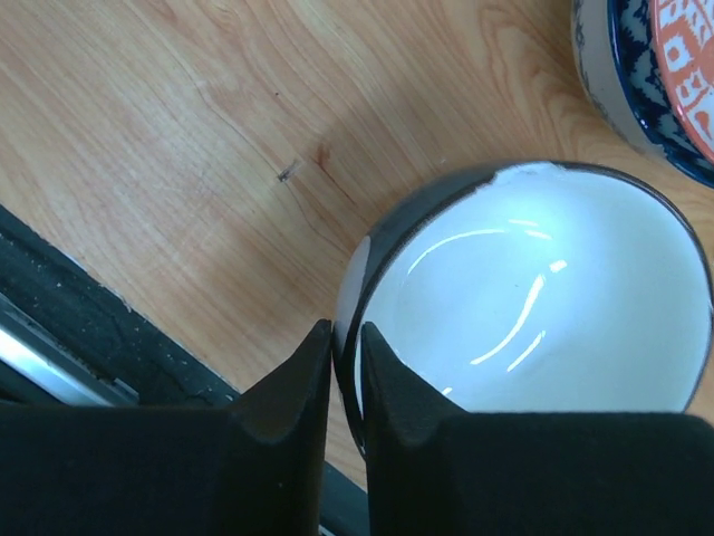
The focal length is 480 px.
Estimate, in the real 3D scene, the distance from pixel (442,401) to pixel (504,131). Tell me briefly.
It comes to 135 mm.

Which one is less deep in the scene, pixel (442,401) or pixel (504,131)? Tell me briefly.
Closer: pixel (442,401)

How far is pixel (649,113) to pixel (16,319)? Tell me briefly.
About 218 mm apart.

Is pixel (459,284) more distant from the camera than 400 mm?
no

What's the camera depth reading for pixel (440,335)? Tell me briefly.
Somewhere near 165 mm.

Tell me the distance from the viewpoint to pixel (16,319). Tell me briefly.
Looks like 172 mm.

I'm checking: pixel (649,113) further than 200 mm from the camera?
no

